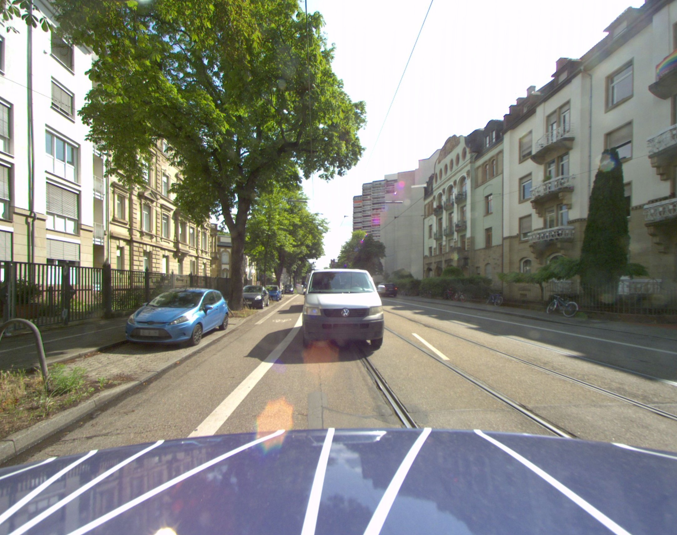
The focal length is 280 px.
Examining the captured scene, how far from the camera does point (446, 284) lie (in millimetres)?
26645

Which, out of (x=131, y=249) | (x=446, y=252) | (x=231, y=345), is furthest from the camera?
(x=446, y=252)

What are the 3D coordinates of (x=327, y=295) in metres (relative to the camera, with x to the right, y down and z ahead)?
(-0.31, 0.80, 8.00)

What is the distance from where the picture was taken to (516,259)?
1027 inches

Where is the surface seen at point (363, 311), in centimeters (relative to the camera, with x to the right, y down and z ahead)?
(52, 96, 608)

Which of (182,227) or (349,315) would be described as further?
(182,227)

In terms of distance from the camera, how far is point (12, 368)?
504 centimetres

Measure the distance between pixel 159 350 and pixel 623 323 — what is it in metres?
16.1

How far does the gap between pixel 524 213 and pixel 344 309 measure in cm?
2568

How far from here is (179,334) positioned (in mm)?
6682

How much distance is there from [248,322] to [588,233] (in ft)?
52.4

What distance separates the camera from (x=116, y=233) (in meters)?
19.9

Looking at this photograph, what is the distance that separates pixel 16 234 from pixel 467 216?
3659 centimetres

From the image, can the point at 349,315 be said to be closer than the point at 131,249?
Yes

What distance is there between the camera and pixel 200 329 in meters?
7.52

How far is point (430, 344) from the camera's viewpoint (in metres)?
7.63

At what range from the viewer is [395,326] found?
10.9m

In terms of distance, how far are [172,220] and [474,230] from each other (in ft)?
104

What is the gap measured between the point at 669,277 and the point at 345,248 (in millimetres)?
62364

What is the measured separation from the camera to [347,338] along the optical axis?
5.84 meters

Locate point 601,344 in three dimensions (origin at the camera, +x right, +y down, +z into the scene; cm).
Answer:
(740, 219, 807)

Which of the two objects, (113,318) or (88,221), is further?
(88,221)

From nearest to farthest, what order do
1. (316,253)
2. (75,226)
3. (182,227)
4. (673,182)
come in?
(673,182) → (75,226) → (182,227) → (316,253)
